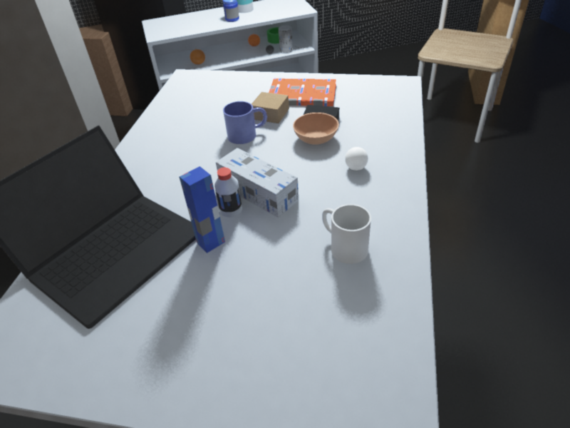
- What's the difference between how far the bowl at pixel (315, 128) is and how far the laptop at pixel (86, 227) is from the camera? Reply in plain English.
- The extra depth of the bowl at pixel (315, 128) over the laptop at pixel (86, 227) is 0.270 m.
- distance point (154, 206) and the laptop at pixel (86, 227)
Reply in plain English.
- A string stretched from point (154, 206) to the laptop at pixel (86, 227) would measure 0.155 m.
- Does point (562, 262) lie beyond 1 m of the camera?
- Yes.
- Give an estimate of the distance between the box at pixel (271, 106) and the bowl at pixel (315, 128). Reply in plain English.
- The segment joining the box at pixel (271, 106) and the bowl at pixel (315, 128) has a length of 0.144 m.
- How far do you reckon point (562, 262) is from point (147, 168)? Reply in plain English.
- distance from point (562, 262) to point (147, 168) is roughly 1.785 m
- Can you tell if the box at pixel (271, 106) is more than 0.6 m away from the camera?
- Yes.
